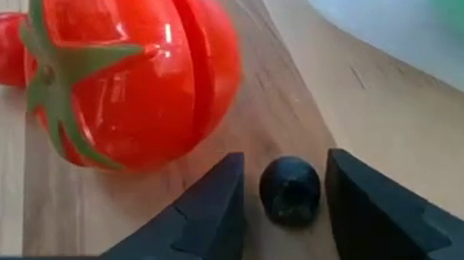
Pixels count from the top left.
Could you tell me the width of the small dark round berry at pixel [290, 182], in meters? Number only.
0.015
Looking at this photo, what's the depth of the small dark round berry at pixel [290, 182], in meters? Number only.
0.101
